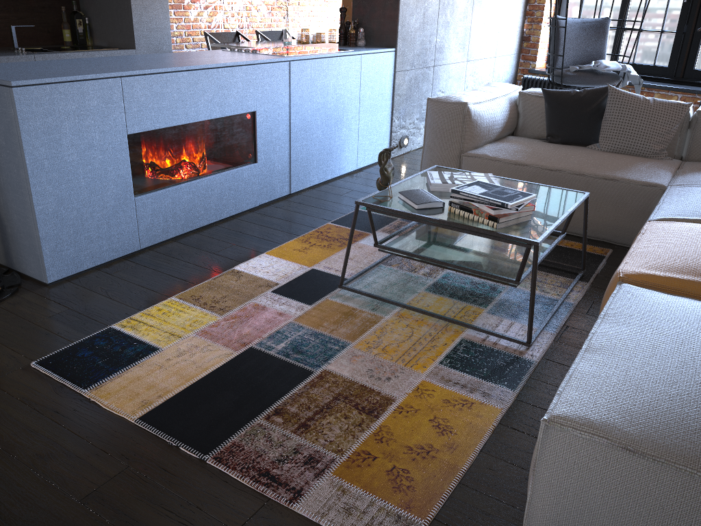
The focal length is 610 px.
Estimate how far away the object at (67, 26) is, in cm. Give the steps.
Edges: (62, 6), (68, 46)
Physical size ≈ 35.5 cm
Size in pixels = √((68 - 62)² + (46 - 6)²) = 40 px
Depth = focal length · physical size / size in pixels = 610 · 35.5 / 40 = 541.4 cm
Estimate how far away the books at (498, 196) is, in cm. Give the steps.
Edges: (454, 187), (529, 202)
Physical size ≈ 29.5 cm
Size in pixels = √((529 - 454)² + (202 - 187)²) = 76 px
Depth = focal length · physical size / size in pixels = 610 · 29.5 / 76 = 236.8 cm
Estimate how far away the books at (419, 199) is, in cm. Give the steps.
Edges: (399, 192), (444, 205)
Physical size ≈ 19.5 cm
Size in pixels = √((444 - 399)² + (205 - 192)²) = 47 px
Depth = focal length · physical size / size in pixels = 610 · 19.5 / 47 = 253.1 cm
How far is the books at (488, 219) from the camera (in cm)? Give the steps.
Edges: (450, 212), (530, 218)
Physical size ≈ 31.5 cm
Size in pixels = √((530 - 450)² + (218 - 212)²) = 80 px
Depth = focal length · physical size / size in pixels = 610 · 31.5 / 80 = 240.2 cm
